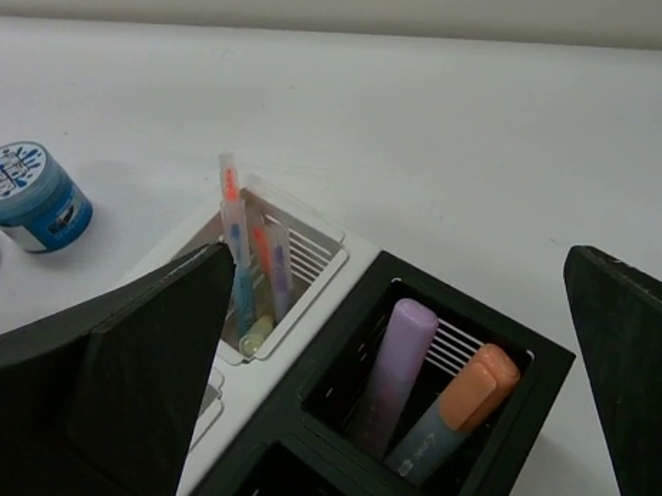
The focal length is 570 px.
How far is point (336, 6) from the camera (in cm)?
60.8
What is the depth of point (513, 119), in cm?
52.1
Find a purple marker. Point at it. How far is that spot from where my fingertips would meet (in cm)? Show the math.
Where the fingertips would meet: at (395, 257), depth ≈ 14.9 cm
Purple marker: at (414, 323), depth ≈ 26.8 cm
Forward = object depth - fingertip depth = 26.8 - 14.9 = 11.9 cm
Right of the fingertips ≈ 0.9 cm
Down from the fingertips ≈ 4.8 cm
Distance = sqrt(forward^2 + right^2 + down^2) = sqrt(11.9^2 + 0.9^2 + 4.8^2) = 12.9 cm
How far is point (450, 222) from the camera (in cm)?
45.6
